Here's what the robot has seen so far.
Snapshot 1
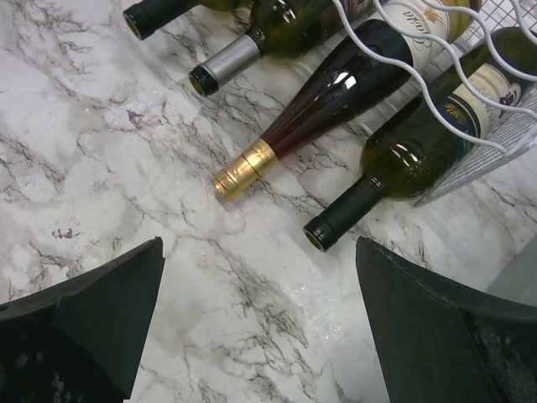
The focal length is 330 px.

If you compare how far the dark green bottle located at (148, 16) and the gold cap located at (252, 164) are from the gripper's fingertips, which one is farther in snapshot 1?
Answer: The dark green bottle
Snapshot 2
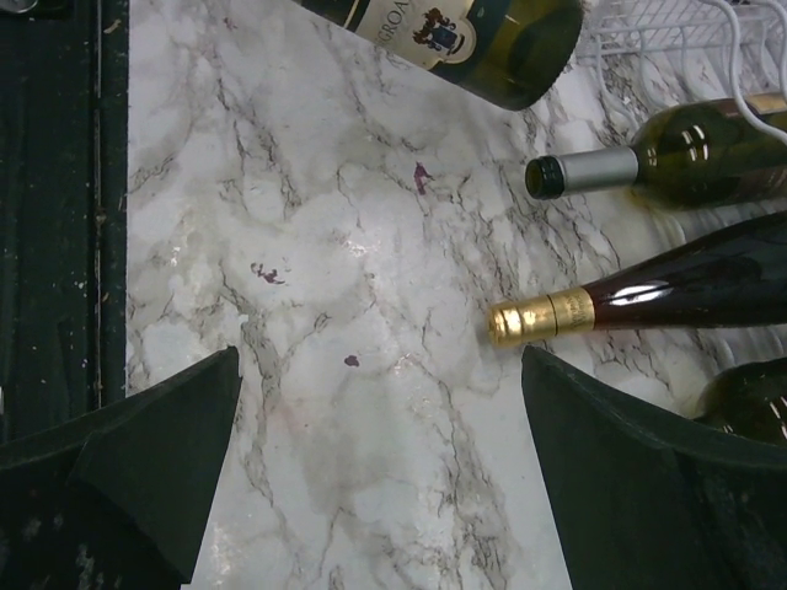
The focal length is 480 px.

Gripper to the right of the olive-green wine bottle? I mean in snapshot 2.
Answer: Nope
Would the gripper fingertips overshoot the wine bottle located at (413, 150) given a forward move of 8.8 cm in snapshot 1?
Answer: Nope
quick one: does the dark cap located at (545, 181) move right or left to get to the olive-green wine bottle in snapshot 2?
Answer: Right
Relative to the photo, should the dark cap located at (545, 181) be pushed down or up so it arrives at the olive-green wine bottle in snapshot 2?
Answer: Down
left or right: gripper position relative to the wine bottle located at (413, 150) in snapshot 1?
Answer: Left
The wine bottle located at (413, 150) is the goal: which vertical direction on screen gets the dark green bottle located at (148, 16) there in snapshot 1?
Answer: Down
